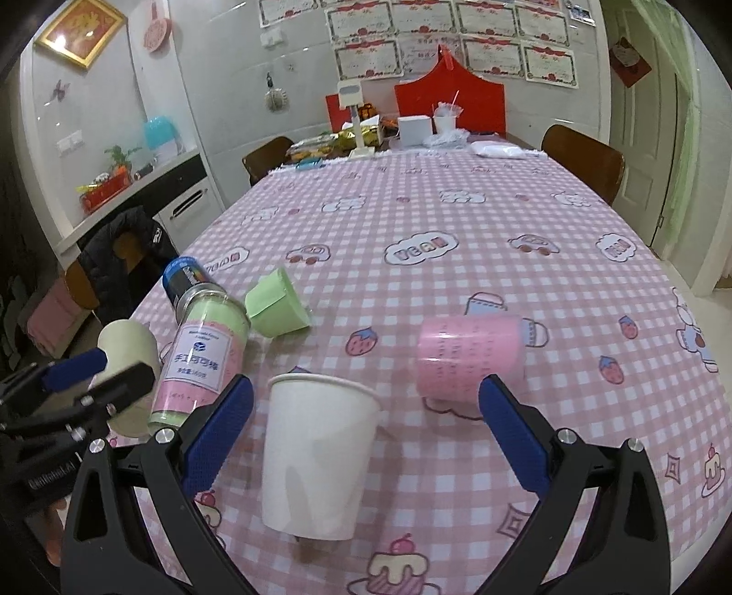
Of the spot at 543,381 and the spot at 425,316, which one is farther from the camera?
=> the spot at 425,316
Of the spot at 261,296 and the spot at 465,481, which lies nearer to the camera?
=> the spot at 465,481
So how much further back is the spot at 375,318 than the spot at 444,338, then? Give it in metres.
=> about 0.099 m
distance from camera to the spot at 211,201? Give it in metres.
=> about 1.360 m
